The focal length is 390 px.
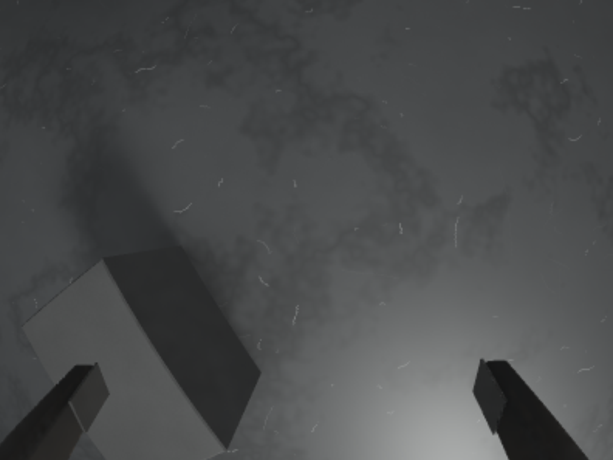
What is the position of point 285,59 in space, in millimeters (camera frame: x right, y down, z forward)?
(-12, -99, 213)

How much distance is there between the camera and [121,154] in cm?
21.9

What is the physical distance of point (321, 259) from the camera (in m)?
0.213

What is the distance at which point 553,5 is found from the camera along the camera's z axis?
0.203m

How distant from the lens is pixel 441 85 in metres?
0.208

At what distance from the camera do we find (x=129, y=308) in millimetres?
131

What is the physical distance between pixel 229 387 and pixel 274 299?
6.1 centimetres

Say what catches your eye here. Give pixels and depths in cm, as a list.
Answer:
- box (149, 361): 13.1 cm

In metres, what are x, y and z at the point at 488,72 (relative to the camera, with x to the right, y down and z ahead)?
(0.109, -0.098, 0.207)

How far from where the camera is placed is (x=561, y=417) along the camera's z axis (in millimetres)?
206

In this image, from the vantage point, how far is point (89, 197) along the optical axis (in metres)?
0.221

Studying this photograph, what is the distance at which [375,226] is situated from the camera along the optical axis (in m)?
0.212

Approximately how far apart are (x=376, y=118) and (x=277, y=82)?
0.060m
